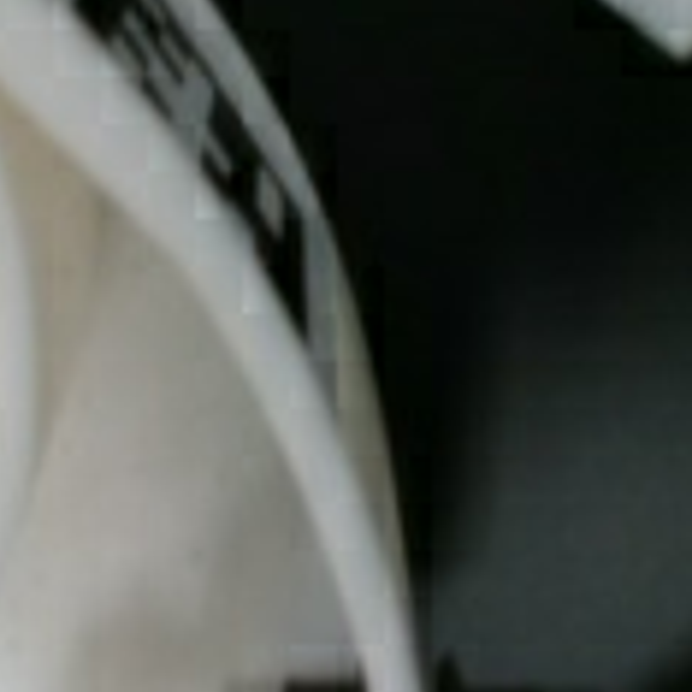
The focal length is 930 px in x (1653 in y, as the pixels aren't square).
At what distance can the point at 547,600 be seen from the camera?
0.101 metres

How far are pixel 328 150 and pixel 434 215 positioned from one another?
0.011 m

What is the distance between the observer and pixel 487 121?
3.51 inches

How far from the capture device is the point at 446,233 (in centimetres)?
9.1

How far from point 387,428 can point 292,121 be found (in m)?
0.020

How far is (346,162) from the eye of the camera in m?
0.088

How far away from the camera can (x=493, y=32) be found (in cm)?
8.7

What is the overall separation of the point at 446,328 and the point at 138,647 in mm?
34

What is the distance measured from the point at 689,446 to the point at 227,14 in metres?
0.054

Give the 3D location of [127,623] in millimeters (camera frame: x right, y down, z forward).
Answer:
(-19, 13, 80)

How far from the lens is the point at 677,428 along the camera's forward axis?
3.85 inches

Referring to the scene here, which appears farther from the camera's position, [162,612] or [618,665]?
[618,665]

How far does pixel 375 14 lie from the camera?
86 millimetres

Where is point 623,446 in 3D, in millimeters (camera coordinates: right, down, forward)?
(29, 6, 98)

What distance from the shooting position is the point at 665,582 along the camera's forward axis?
0.333 feet

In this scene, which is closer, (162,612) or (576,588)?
(162,612)

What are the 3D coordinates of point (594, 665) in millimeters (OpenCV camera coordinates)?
(27, 19, 103)

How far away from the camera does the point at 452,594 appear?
0.099 metres
